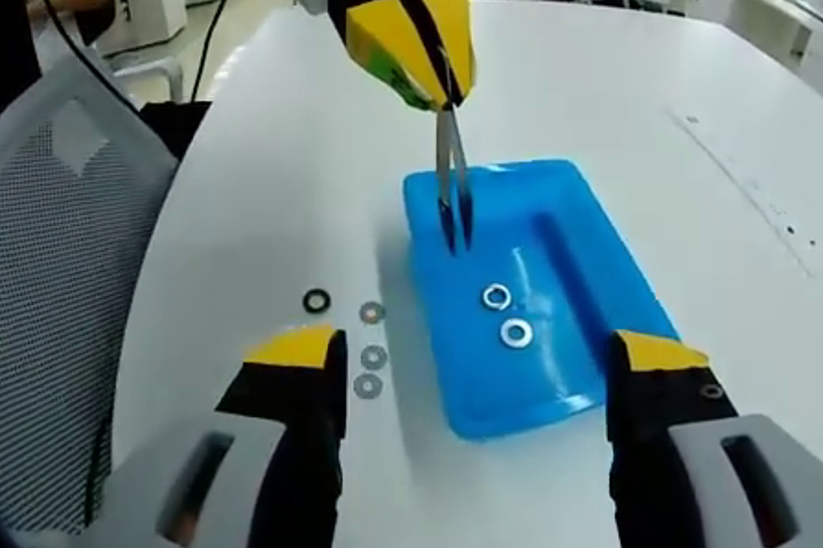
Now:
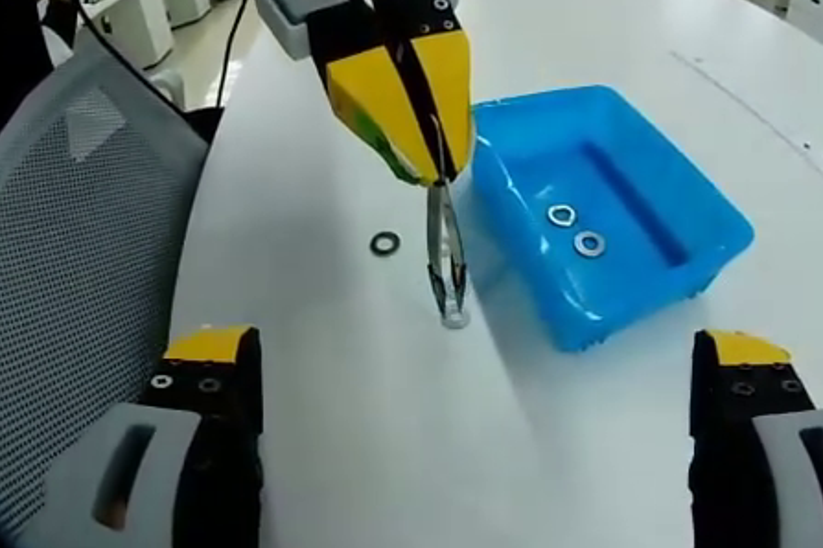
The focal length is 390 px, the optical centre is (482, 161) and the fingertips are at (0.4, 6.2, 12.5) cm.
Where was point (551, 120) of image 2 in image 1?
[507, 191]
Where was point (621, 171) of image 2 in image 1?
[571, 253]
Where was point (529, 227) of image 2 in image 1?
[458, 305]
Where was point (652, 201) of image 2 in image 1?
[595, 292]
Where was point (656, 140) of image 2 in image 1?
[606, 234]
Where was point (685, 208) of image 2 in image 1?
[623, 313]
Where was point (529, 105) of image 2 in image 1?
[486, 176]
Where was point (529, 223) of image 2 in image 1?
[459, 301]
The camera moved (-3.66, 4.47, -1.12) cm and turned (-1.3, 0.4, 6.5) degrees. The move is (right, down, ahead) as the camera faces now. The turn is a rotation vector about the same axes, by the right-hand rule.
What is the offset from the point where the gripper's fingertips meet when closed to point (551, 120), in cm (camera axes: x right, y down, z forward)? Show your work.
In image 1: (507, 191)
Lens distortion: small
Corrected for the turn = (507, 191) rotated by (1.3, -0.4, -6.5) degrees = (507, 179)
Disparity in y = 179 - 120 = 59 px
Pixels from centre = 179 - 161 = 18 px
Depth = (focal length * move down - pixels from centre * move ahead) / disparity = (390 * 4.47 - 18 * (-1.12)) / 59 = (1743.3 - (-20.16)) / 59 = 1763.46 / 59 = 29.9 cm
Right of the camera = (x - centre x) * depth / focal length = (551 - 482) * 29.9 / 390 = 5.3 cm
Down from the camera = (y - centre y) * depth / focal length = (120 - 161) * 29.9 / 390 = -3.1 cm
Offset = (right, down, depth) - fingertips = (5.3, -3.1, 29.9) - (0.4, 6.2, 12.5) = (4.9, -9.3, 17.4) cm
Would the fingertips close on that exact spot? no
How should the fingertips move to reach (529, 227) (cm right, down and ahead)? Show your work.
In image 1: (458, 305)
Lens distortion: too large to triangulate
Depth ~ 18.9 cm
Right of the camera = (x - centre x) * depth / focal length = (529 - 482) * 18.9 / 390 = 2.3 cm
Down from the camera = (y - centre y) * depth / focal length = (227 - 161) * 18.9 / 390 = 3.2 cm
Offset = (right, down, depth) - fingertips = (2.3, 3.2, 18.9) - (0.4, 6.2, 12.5) = (1.9, -3.0, 6.4) cm
Would the fingertips close on that exact spot? no
